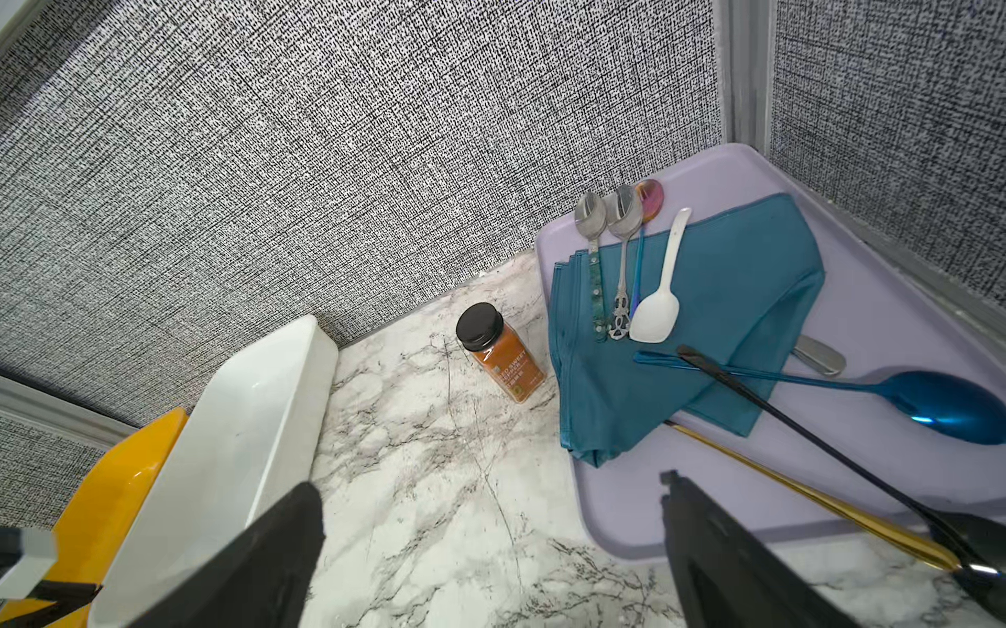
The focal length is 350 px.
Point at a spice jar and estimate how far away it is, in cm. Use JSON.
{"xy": [487, 336], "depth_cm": 31.3}
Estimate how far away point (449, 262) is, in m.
0.568
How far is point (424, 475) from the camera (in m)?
0.381
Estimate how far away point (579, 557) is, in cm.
26.8
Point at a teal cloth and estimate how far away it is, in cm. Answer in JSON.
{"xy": [749, 271], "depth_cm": 32.3}
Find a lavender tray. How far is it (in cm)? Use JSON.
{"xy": [871, 317], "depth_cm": 26.6}
